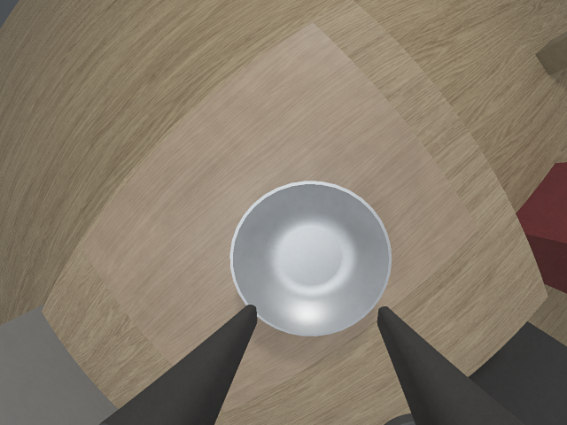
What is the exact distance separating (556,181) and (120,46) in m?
2.786

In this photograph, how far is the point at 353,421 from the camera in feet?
1.021

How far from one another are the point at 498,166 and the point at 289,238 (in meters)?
1.434

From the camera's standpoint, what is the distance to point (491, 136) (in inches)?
42.52

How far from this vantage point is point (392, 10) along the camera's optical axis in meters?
1.076

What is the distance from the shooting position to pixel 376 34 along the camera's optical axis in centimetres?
26.4

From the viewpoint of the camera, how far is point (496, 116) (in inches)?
41.87

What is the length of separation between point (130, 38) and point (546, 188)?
2.695 metres

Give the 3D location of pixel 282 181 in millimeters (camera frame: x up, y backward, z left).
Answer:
(34, -289, 2)

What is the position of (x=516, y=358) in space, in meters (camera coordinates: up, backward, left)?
(-0.327, -0.351, -0.495)

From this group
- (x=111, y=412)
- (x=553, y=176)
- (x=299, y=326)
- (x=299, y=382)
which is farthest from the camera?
(x=553, y=176)

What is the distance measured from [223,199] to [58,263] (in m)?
1.999

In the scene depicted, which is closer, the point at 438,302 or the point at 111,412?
the point at 438,302

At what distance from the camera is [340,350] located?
30.1cm

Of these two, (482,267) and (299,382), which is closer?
(482,267)

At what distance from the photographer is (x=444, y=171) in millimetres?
270

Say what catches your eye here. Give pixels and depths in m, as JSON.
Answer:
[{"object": "bowl", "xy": [311, 258], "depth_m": 0.288}]

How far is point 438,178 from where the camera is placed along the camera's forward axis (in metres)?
0.269
